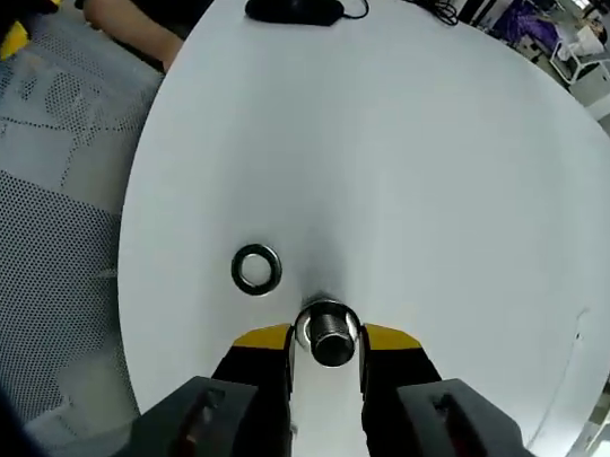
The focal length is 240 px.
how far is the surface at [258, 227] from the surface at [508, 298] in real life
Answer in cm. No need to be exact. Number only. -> 24
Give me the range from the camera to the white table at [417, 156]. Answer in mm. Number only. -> 176
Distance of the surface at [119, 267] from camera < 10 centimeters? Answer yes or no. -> No.
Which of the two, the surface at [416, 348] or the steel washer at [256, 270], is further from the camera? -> steel washer at [256, 270]
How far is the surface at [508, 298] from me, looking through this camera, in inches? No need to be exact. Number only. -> 6
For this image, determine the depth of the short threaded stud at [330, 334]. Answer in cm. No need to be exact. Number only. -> 10
